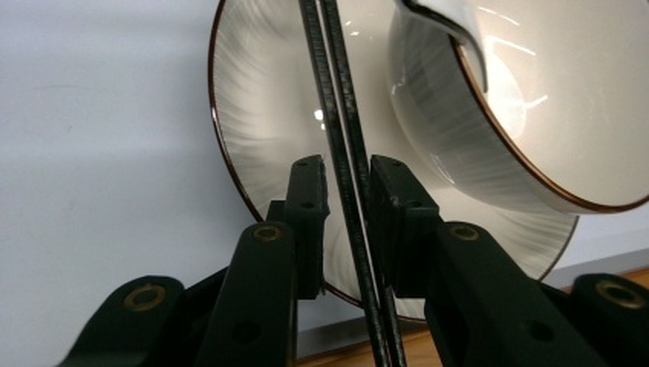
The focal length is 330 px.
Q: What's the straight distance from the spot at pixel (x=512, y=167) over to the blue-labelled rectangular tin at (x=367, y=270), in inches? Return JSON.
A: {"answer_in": null}
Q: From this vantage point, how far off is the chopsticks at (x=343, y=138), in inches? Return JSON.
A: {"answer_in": 4.1}
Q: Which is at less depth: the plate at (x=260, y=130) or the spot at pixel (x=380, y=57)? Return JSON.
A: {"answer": "plate at (x=260, y=130)"}
